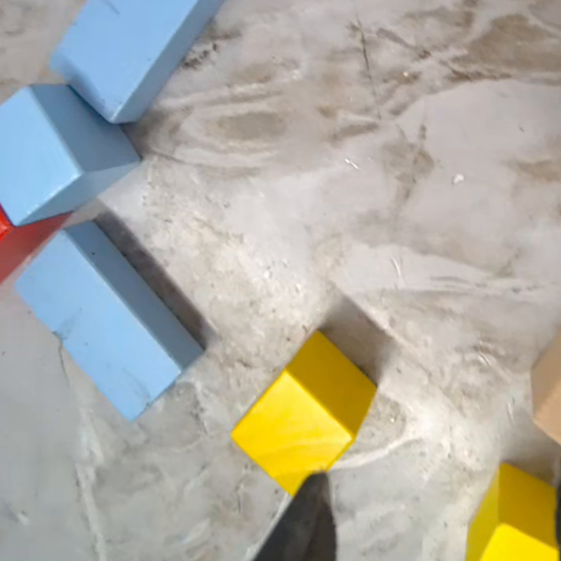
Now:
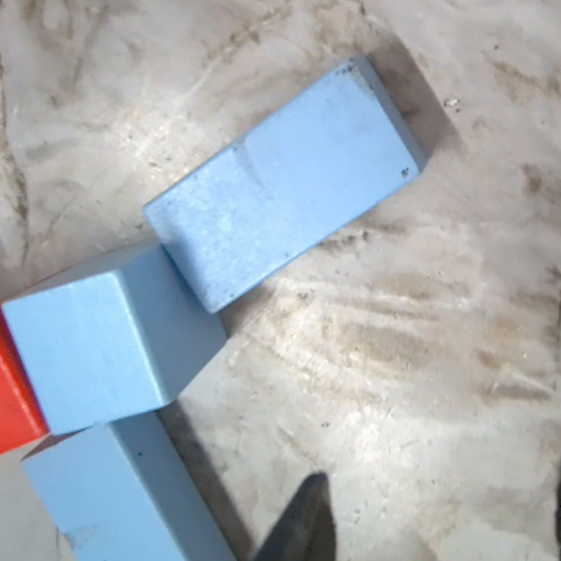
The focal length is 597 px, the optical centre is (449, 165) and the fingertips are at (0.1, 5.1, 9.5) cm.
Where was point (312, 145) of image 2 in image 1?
out of view
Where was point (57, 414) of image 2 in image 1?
[13, 208]
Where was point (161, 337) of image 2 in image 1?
[71, 134]
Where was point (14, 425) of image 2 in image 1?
out of view
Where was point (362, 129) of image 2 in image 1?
out of view
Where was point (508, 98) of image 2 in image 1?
out of view
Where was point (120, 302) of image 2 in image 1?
[36, 111]
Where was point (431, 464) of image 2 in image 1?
[310, 209]
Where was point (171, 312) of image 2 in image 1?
[79, 122]
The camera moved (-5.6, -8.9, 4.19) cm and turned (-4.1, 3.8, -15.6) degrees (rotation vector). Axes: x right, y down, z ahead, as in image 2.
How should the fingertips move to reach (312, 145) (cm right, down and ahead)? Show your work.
Same point in image 1: out of view, so can't triangulate
Depth ≈ 13.2 cm
Right of the camera = (x − centre x) × depth / focal length = (312 − 449) × 13.2 / 597 = -3.0 cm
Down from the camera = (y − centre y) × depth / focal length = (145 − 165) × 13.2 / 597 = -0.4 cm
From the fingertips = (right, down, depth) − fingertips = (-3.0, -0.4, 13.2) − (0.1, 5.1, 9.5) = (-3.1, -5.5, 3.7) cm
Between the fingers? no
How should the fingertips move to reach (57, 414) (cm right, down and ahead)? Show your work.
Same point in image 1: (13, 208)
Lens distortion: small
Without the rotation = (13, 208) rotated by (4.1, -3.8, 15.6) degrees = (-42, 36)
Shift in y = 36 − 414 = -378 px
Pixels from centre = 36 − 165 = -129 px
Depth = (focal length × move down − pixels from centre × move ahead) / shift = (597 × (-8.9) − (-129) × 4.19) / (-378) = (-5313.3 − (-540.51)) / (-378) = -4772.79 / (-378) = 12.6 cm
Right of the camera ≈ -8.3 cm
Down from the camera ≈ 4.9 cm
From the fingertips = (right, down, depth) − fingertips = (-8.3, 4.9, 12.6) − (0.1, 5.1, 9.5) = (-8.4, -0.2, 3.1) cm
Between the fingers? no
